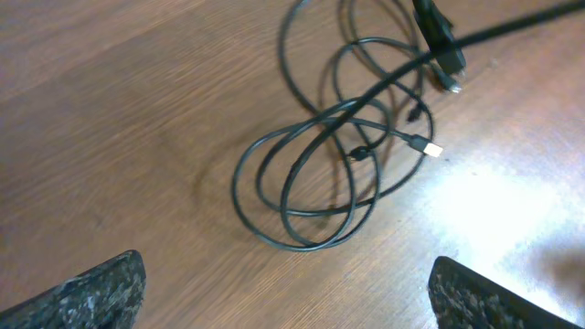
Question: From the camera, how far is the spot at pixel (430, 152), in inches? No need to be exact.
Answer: 14 in or so.

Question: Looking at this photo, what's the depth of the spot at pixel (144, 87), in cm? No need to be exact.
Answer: 31 cm from the camera.

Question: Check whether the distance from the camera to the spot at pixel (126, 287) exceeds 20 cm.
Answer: No.

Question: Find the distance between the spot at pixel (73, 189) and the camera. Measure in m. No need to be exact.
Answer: It's 0.27 m away.

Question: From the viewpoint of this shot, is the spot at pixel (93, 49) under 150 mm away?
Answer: No.

